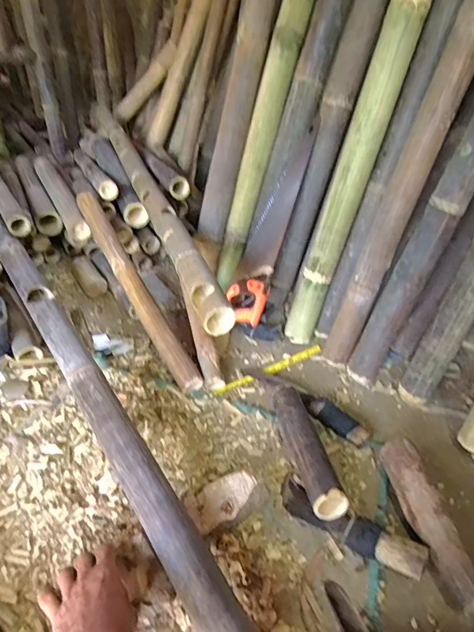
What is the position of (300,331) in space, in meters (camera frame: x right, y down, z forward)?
(0.147, 0.036, 1.008)

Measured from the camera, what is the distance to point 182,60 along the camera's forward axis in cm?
161.4

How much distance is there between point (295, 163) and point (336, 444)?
627mm

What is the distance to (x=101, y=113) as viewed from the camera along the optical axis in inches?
69.04

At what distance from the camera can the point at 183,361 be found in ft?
2.923

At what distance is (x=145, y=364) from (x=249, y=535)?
1.457ft

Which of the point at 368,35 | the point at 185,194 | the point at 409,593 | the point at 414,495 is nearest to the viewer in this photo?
the point at 409,593

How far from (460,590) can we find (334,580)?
16.3 cm

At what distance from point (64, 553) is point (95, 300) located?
2.165 ft

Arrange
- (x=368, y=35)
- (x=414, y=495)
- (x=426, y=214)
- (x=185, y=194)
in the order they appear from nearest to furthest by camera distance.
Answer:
(x=414, y=495) < (x=426, y=214) < (x=368, y=35) < (x=185, y=194)

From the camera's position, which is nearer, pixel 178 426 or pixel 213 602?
pixel 213 602

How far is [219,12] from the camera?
4.579 ft

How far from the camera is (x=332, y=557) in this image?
63.9 centimetres

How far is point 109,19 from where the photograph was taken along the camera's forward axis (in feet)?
7.335

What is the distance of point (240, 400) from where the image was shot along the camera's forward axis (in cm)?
89.1

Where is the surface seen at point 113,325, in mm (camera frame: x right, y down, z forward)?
(-307, 23, 1077)

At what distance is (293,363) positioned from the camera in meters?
0.980

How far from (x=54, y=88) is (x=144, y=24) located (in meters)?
0.715

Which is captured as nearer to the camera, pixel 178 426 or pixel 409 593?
pixel 409 593

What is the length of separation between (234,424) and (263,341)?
24.9 cm

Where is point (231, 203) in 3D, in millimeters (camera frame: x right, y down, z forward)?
(-14, -282, 1087)

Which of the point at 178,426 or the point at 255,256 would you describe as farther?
the point at 255,256

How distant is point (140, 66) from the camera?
2293 mm
